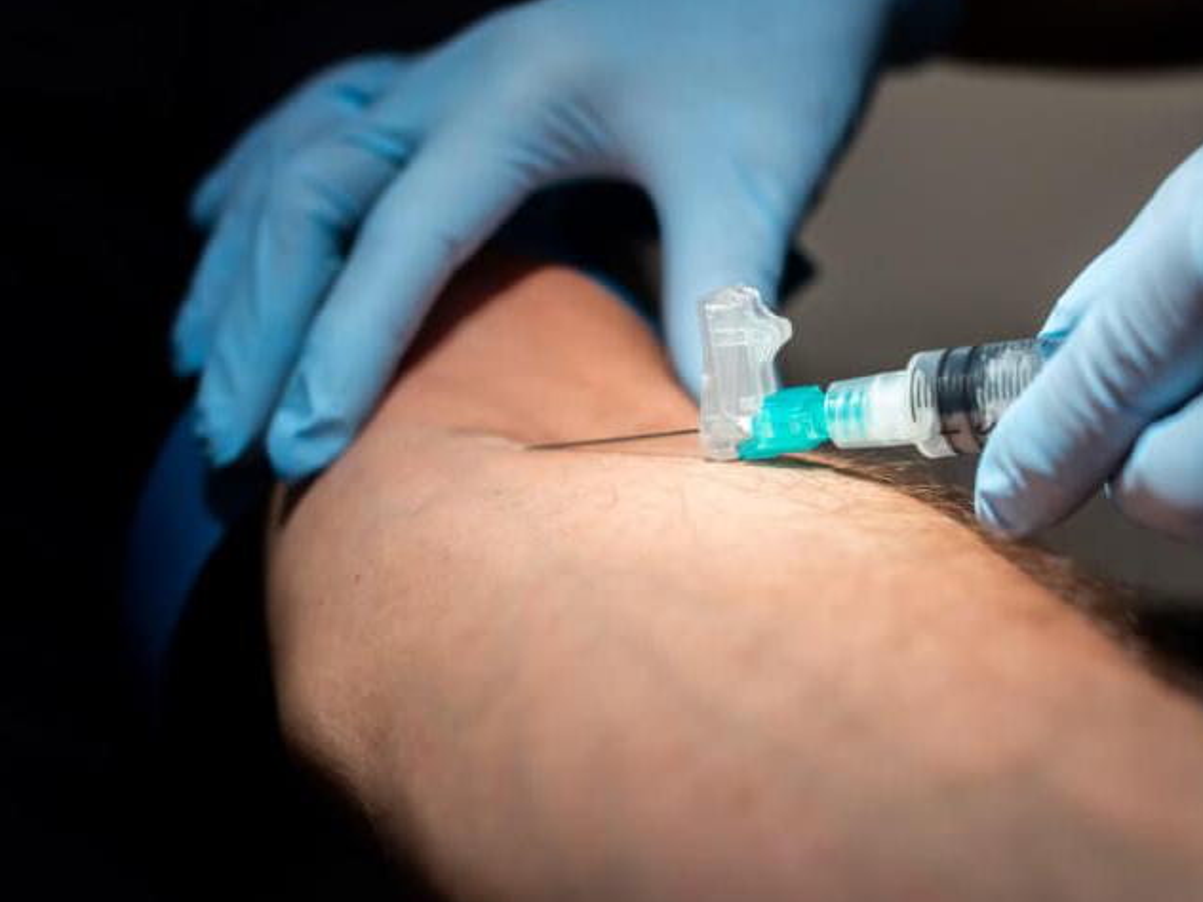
[request] The syringe barrel near <933, 398> width?
[reply] The syringe barrel near <933, 398> is approximately 0.017 m in width.
[request] What's the depth of the needle near <613, 440> in this frame?
[reply] The needle near <613, 440> sits 0.333 m from the camera.
